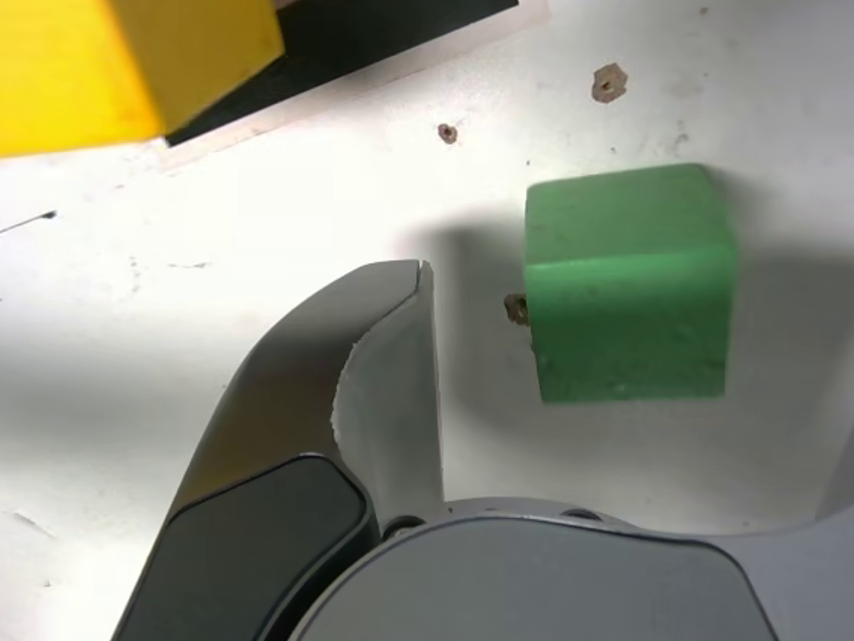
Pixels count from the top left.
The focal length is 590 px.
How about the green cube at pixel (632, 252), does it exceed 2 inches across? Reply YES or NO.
NO.
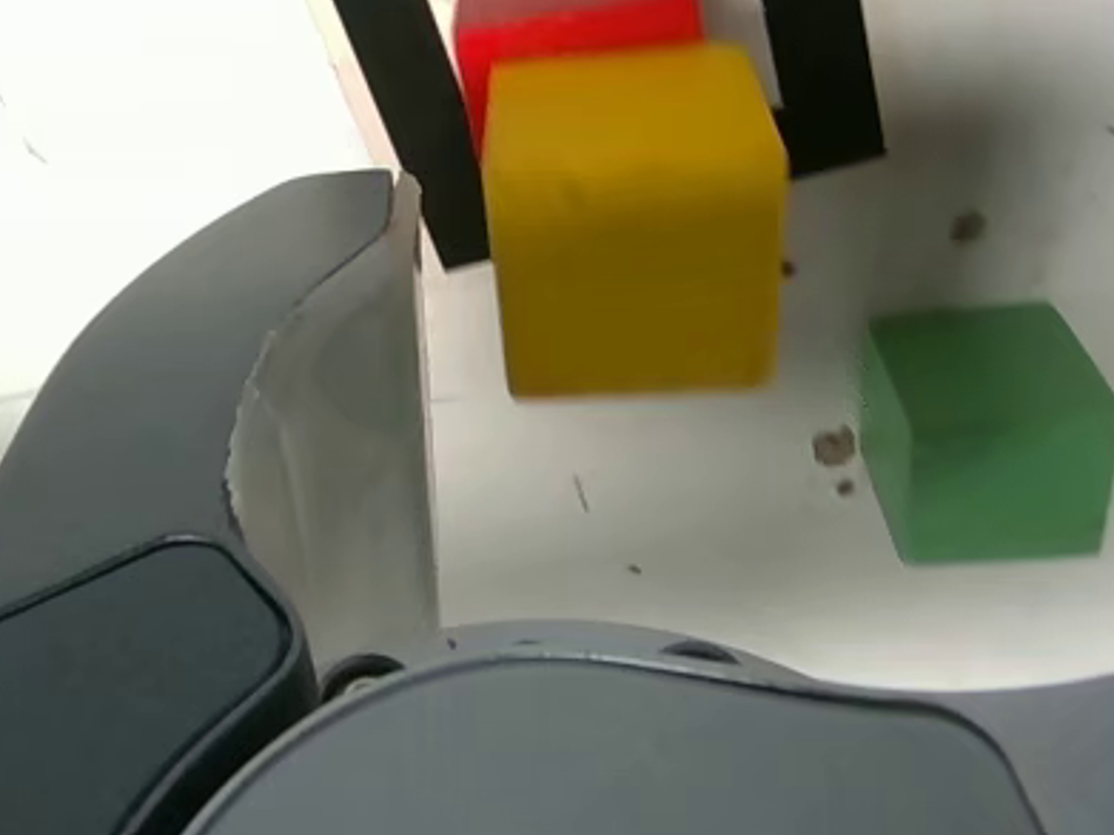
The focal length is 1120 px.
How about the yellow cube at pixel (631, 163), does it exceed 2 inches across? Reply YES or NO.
NO.
